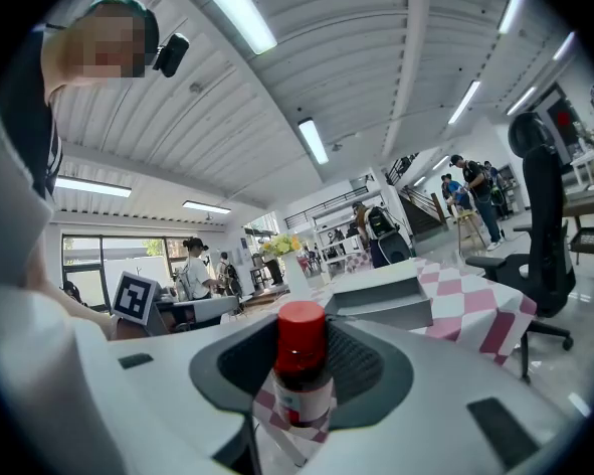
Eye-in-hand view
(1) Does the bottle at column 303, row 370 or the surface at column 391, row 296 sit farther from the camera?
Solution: surface at column 391, row 296
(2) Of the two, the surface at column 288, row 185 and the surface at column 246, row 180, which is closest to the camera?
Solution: surface at column 246, row 180
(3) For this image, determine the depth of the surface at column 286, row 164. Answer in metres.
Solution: 2.91
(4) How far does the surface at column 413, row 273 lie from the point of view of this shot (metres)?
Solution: 0.31
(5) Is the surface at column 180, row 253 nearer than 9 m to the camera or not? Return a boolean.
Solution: True
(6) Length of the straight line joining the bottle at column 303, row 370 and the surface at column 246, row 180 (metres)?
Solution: 3.56
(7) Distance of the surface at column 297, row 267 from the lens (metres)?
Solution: 0.71
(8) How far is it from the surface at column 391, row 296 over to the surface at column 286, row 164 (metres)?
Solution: 3.08
